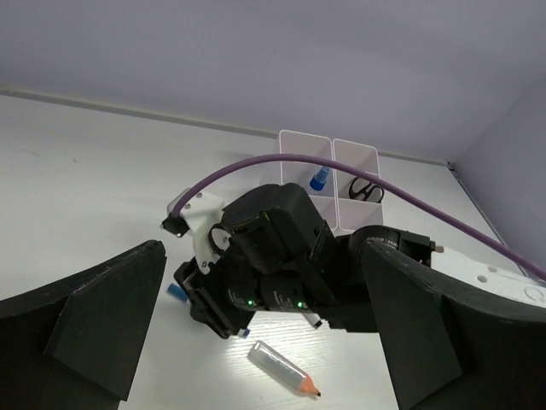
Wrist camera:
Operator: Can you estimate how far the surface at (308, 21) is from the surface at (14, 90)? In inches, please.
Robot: About 21.3 inches apart.
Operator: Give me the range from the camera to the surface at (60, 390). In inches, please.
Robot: The camera is 3.1 inches from the surface at (60, 390).
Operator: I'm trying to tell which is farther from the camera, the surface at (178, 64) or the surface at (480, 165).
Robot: The surface at (480, 165) sits farther back.
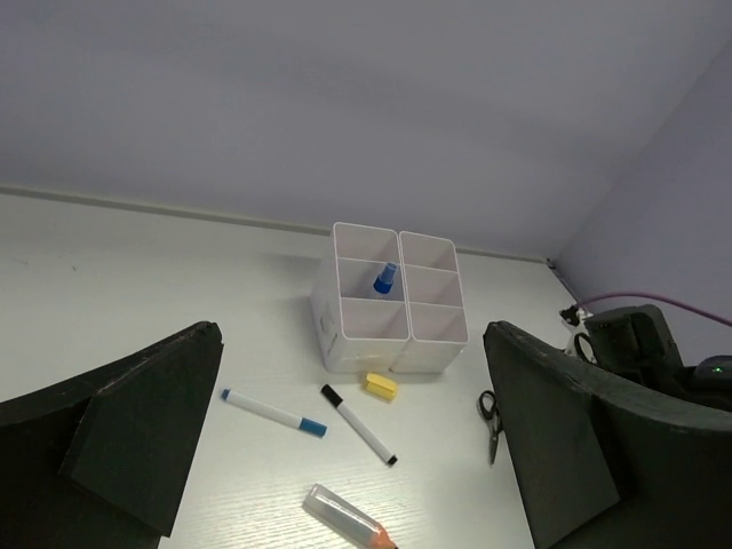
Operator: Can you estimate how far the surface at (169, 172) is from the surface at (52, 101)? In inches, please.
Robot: About 6.5 inches apart.
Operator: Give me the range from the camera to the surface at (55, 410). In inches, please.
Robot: The camera is 3.0 inches from the surface at (55, 410).
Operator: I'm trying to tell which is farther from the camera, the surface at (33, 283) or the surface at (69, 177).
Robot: The surface at (69, 177) sits farther back.
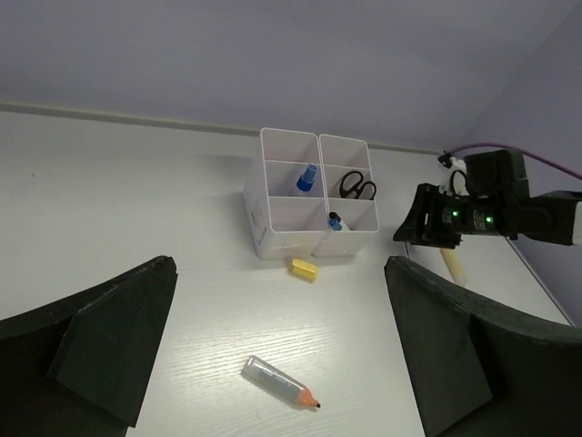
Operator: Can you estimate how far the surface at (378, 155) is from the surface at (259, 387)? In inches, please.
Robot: About 23.7 inches apart.
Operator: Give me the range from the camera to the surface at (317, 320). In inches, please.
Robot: The camera is 19.8 inches from the surface at (317, 320).
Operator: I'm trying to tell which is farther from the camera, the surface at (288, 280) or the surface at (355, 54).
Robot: The surface at (355, 54) sits farther back.
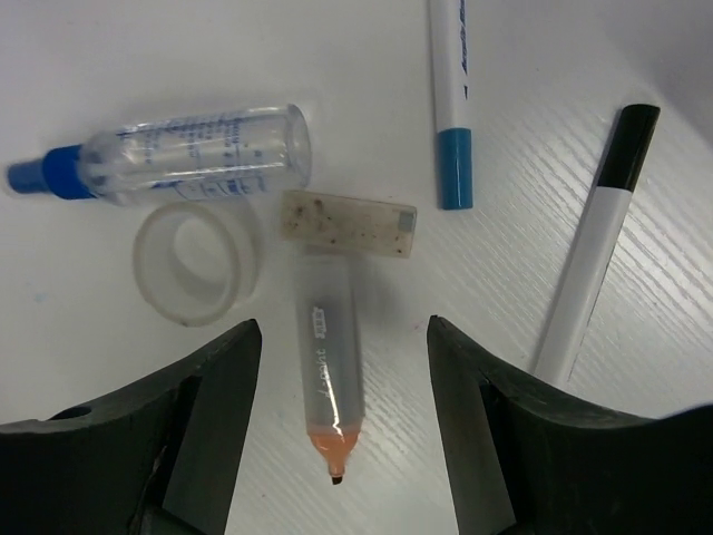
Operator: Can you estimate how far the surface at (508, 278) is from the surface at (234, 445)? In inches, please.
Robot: About 4.7 inches apart.
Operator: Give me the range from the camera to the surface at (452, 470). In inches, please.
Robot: The camera is 4.5 inches from the surface at (452, 470).
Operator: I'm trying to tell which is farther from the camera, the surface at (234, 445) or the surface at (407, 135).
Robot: The surface at (407, 135) sits farther back.
